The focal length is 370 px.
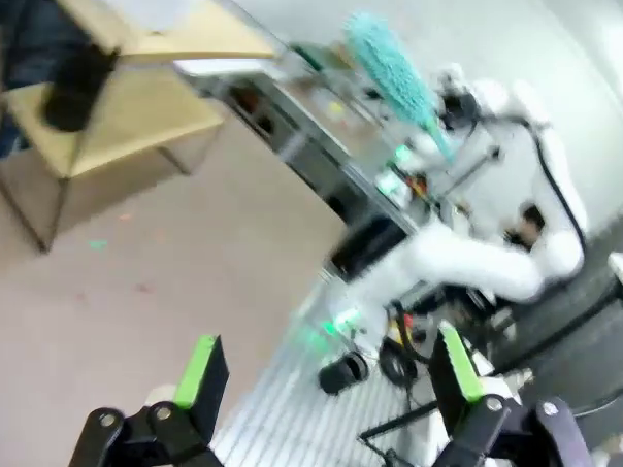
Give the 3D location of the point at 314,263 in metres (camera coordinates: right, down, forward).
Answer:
(0.007, 0.077, 0.962)

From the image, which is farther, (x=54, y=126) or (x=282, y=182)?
(x=282, y=182)

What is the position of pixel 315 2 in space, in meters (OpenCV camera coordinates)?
(0.038, -2.610, 3.656)

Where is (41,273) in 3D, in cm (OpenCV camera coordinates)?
(-41.1, 5.7, 46.1)

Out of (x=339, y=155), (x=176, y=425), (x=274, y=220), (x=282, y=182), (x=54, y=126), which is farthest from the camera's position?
(x=339, y=155)

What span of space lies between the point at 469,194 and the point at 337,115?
235.7 cm

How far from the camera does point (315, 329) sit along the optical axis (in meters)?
1.076

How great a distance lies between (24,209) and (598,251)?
180.08 inches

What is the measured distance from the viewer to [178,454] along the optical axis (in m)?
0.075

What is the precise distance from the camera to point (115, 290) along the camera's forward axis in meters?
0.540

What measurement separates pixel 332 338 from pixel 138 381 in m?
0.703

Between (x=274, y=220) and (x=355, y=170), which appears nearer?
(x=274, y=220)

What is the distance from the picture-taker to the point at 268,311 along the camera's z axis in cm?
74.3

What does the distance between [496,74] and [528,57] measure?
0.422 m

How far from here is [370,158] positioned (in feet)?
8.648

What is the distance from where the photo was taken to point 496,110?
87.7 centimetres

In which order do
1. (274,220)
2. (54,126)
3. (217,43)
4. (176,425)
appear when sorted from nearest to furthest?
1. (176,425)
2. (54,126)
3. (217,43)
4. (274,220)

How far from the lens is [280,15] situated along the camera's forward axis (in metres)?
3.807

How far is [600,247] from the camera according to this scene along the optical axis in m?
3.233

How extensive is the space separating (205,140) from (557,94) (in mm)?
3824

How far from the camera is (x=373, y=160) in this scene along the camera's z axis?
2.664m

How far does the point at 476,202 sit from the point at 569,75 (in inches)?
73.99

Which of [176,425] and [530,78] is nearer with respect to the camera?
[176,425]
